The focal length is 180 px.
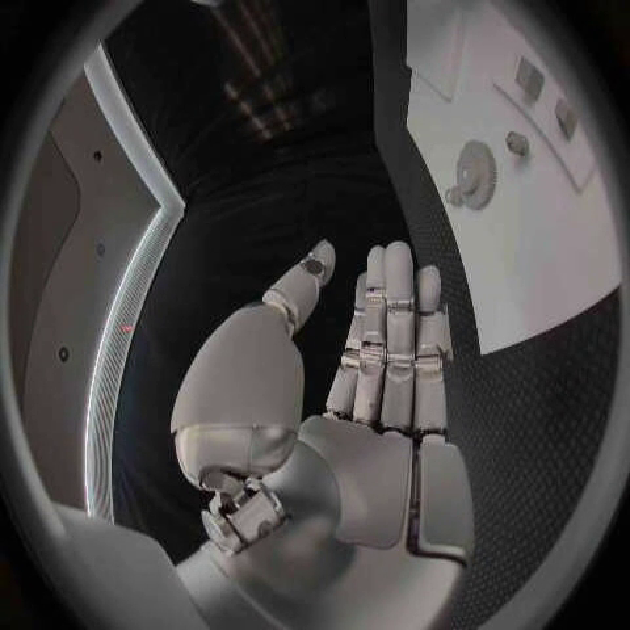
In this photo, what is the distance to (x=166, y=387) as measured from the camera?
0.834m

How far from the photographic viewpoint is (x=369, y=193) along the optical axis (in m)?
0.846

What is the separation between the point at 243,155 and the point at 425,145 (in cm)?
139.9

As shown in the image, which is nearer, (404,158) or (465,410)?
(465,410)

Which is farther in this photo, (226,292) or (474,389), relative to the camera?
(226,292)

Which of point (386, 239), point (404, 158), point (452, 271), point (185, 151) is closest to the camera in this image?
point (452, 271)

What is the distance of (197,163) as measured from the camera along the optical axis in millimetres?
1128

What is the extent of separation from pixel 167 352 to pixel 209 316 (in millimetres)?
420

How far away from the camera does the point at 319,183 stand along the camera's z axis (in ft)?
3.145

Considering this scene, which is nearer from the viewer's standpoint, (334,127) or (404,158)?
(404,158)

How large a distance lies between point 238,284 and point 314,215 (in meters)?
0.490

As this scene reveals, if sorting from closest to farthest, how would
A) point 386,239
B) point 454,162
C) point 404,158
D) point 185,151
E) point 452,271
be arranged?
point 454,162 < point 452,271 < point 404,158 < point 386,239 < point 185,151

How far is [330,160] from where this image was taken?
39.56 inches

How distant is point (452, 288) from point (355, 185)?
0.860 meters

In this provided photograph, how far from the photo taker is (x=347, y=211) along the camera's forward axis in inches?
33.21

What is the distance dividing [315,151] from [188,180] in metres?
1.249

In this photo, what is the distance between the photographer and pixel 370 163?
91.5 cm

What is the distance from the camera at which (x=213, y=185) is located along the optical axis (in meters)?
1.297

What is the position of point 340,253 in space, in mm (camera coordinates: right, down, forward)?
(103, -220, 776)

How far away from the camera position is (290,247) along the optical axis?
2.834 feet

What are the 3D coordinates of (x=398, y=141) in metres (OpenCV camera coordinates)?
(0.182, -0.315, 0.307)

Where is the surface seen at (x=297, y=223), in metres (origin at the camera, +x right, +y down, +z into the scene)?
(-0.106, -0.390, 0.901)

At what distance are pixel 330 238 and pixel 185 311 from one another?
93.7 cm
